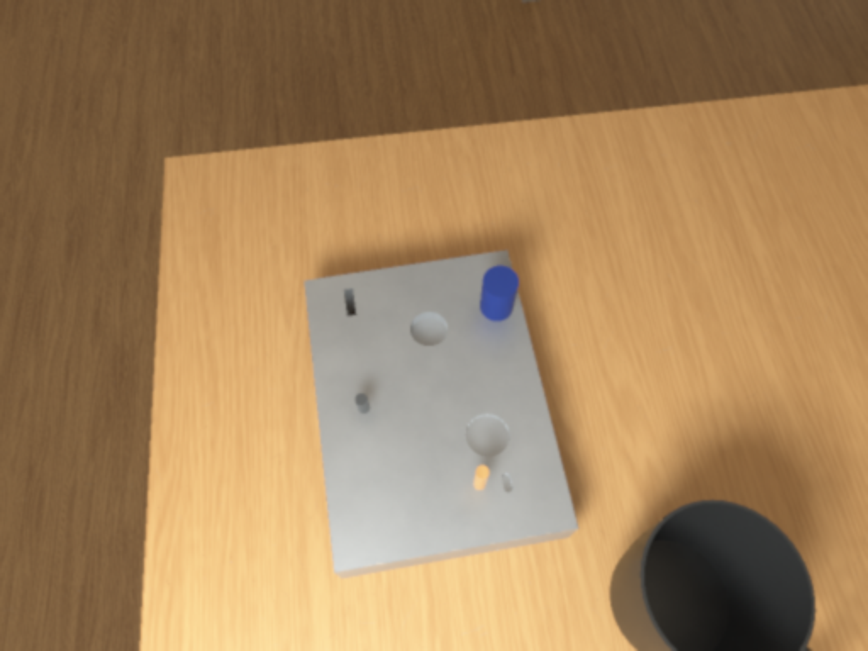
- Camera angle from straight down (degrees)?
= 25
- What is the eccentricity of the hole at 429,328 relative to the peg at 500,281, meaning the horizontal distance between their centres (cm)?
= 5.3
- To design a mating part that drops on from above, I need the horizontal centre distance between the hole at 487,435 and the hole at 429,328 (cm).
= 8.9
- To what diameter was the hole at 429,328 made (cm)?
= 2.7
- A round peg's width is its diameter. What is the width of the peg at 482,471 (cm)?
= 0.8
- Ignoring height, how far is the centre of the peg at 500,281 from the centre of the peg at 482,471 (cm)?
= 13.1
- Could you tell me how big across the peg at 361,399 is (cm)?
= 0.9
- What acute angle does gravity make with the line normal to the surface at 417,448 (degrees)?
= 0
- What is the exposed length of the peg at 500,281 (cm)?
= 3.8
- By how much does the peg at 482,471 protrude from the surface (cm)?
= 3.3
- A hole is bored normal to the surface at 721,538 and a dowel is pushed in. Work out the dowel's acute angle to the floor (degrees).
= 4
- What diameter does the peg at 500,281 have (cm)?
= 2.5
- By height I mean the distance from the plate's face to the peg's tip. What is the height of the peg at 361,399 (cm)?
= 1.8
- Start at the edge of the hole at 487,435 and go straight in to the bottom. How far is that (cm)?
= 0.5
